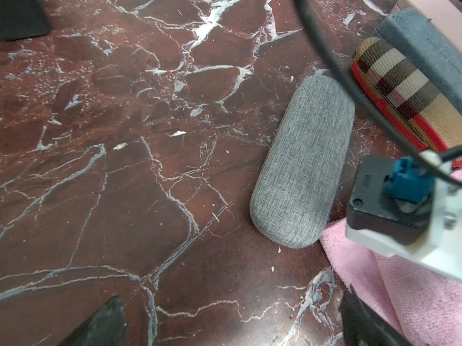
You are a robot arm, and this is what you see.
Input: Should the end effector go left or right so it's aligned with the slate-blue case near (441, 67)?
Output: right
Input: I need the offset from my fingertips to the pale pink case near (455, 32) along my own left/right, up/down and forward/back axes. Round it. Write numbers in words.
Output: right: eleven inches, up: four inches, forward: eleven inches
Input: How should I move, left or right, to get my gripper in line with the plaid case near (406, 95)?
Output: right
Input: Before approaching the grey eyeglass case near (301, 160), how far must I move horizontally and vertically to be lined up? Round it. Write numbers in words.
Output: right: two inches, up: one inch
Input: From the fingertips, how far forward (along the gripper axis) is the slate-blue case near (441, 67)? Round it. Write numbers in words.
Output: nine inches
